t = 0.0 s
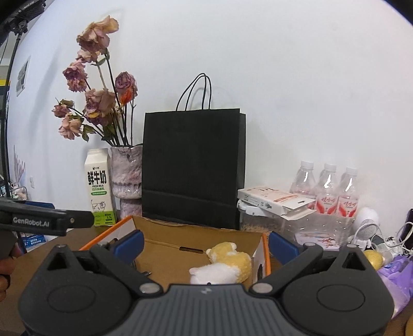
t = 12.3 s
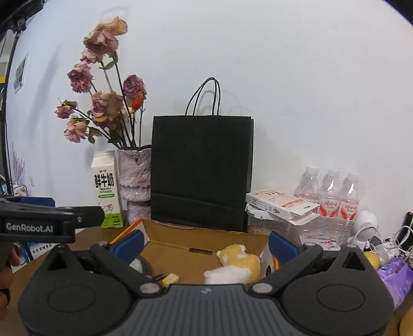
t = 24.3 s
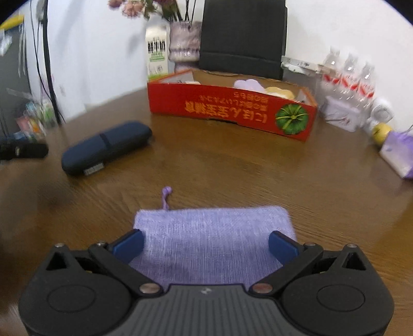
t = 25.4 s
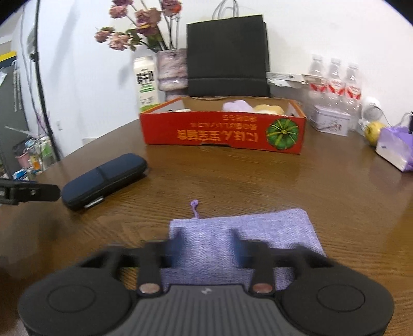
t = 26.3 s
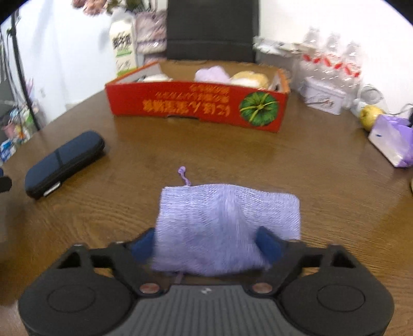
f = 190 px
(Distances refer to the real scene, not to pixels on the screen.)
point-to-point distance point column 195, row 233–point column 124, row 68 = 61.4 cm
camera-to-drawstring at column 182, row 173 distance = 21.9 cm
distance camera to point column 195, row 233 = 12.2 cm
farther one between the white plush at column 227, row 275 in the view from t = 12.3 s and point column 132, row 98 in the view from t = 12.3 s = point column 132, row 98 in the view from t = 12.3 s
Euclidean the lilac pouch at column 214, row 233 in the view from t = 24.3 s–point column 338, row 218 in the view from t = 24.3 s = 14.6 cm
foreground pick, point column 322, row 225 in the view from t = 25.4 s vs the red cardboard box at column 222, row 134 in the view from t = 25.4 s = point column 322, row 225 in the view from t = 25.4 s
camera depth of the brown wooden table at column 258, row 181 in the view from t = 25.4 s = 25.7 cm
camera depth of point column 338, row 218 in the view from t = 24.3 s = 18.1 cm
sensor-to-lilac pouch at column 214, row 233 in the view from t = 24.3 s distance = 15.9 cm
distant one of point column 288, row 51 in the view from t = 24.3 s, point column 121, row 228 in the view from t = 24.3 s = point column 288, row 51 in the view from t = 24.3 s
